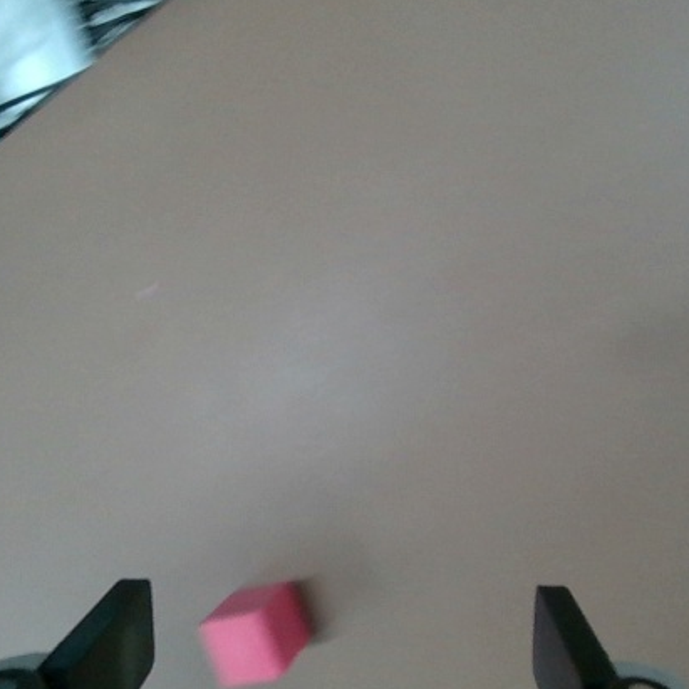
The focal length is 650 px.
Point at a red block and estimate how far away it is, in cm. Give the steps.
Position in the image: (257, 634)
Edges: (207, 652), (318, 614)
Apparent size = √((318 - 207)² + (652 - 614)²) = 117 px
Physical size ≈ 9.9 cm
Depth = focal length · physical size / apparent size = 650 · 9.9 / 117 = 55.0 cm
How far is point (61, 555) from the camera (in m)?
0.648
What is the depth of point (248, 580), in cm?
59.3
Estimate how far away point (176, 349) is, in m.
0.575
